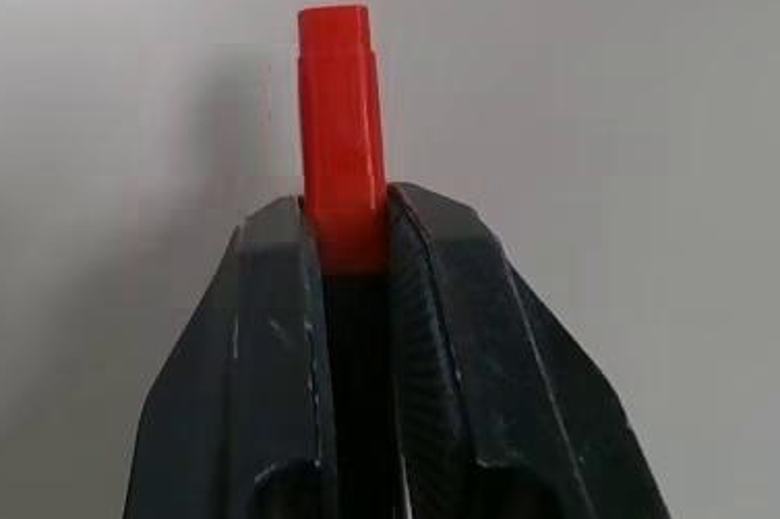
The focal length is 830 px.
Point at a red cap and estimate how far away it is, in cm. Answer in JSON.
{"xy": [338, 125], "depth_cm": 9.2}
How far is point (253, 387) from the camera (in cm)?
6.4
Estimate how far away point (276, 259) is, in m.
0.08
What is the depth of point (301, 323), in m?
0.07
